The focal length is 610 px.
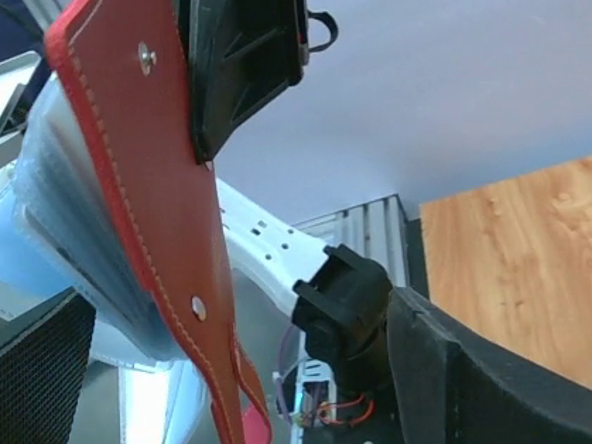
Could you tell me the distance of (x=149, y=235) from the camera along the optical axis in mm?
129

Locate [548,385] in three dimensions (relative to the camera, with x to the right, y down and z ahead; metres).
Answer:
(0.036, 0.023, 0.089)

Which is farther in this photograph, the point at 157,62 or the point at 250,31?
the point at 250,31

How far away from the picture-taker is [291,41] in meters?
0.252

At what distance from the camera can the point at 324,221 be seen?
0.883 metres

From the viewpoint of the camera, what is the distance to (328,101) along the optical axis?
78.4 cm

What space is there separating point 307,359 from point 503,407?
61.2 centimetres

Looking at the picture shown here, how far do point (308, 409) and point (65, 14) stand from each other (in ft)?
1.848

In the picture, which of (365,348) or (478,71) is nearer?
(365,348)

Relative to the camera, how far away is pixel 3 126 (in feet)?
1.926

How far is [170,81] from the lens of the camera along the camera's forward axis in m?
0.168

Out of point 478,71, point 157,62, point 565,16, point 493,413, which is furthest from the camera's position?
point 478,71

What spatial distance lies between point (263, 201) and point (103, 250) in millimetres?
757

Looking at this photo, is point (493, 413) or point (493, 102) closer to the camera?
point (493, 413)

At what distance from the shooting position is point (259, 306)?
2.582 ft

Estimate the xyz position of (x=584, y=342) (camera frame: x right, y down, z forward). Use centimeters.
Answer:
(25.7, 10.8, 55.5)

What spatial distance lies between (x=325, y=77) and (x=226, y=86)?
56.3 centimetres

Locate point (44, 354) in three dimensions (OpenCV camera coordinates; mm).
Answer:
(-48, 25, 114)

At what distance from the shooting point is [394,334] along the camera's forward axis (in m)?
0.142

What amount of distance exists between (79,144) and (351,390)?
0.512m

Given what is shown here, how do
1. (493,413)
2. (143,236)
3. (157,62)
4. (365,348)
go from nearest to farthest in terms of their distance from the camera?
(493,413) < (143,236) < (157,62) < (365,348)

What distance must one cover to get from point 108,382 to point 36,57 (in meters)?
0.418

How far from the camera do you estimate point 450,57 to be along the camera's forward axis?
737mm
